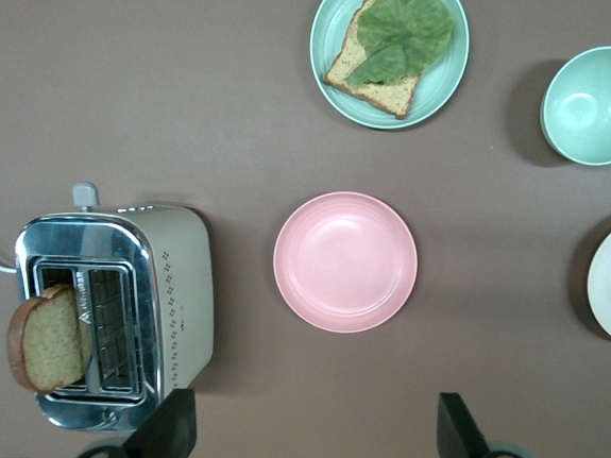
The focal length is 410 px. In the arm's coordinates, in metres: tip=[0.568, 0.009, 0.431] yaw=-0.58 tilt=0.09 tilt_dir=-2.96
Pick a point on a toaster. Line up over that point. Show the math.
Toaster: at (135, 263)
Where the gripper would land: (355, 258)
Error right in the image ≈ -0.220 m
Error up in the image ≈ 0.024 m
Image right, in the arm's axes = (cos(yaw), sin(yaw)) = (cos(-0.58), sin(-0.58)) = (0.836, -0.548)
Image up, in the arm's axes = (-sin(yaw), cos(yaw)) = (0.548, 0.836)
Move = error right × image right + error up × image up = -0.220 × (0.836, -0.548) + 0.024 × (0.548, 0.836) = (-0.171, 0.141) m
Target = tip + move = (0.568, 0.009) + (-0.171, 0.141) = (0.397, 0.150) m
Length of the move = √((-0.171)² + 0.141²) = 0.222 m
Lined up already (within 0.02 m)? 0.222 ≥ 0.02, so no
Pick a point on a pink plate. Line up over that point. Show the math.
Pink plate: at (345, 259)
Where the gripper would land: (355, 258)
Error right in the image ≈ -0.014 m
Error up in the image ≈ -0.002 m
Image right, in the arm's axes = (cos(yaw), sin(yaw)) = (cos(-0.58), sin(-0.58)) = (0.836, -0.548)
Image up, in the arm's axes = (-sin(yaw), cos(yaw)) = (0.548, 0.836)
Move = error right × image right + error up × image up = -0.014 × (0.836, -0.548) + (-0.002) × (0.548, 0.836) = (-0.013, 0.006) m
Target = tip + move = (0.568, 0.009) + (-0.013, 0.006) = (0.555, 0.015) m
Length of the move = √((-0.013)² + 0.006²) = 0.014 m
Lined up already (within 0.02 m)? 0.014 < 0.02, so yes
